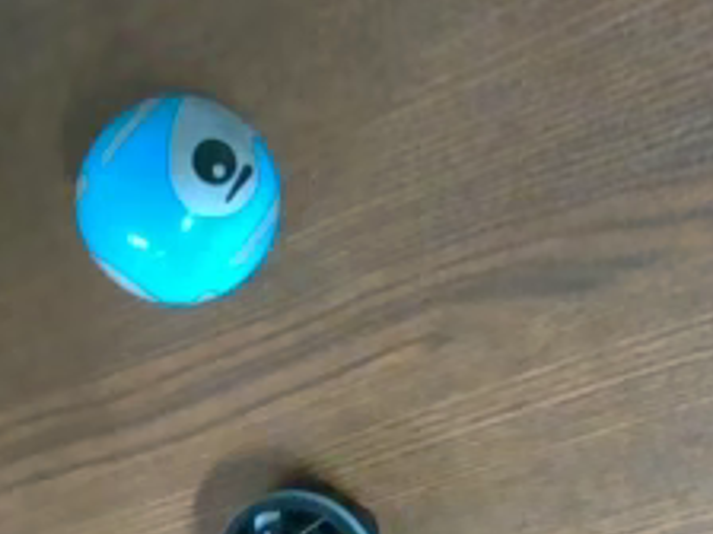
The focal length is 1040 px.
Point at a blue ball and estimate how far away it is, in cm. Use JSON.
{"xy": [176, 189], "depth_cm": 28.0}
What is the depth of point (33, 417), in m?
0.366
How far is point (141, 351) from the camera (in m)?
0.348
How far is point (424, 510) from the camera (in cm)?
31.4
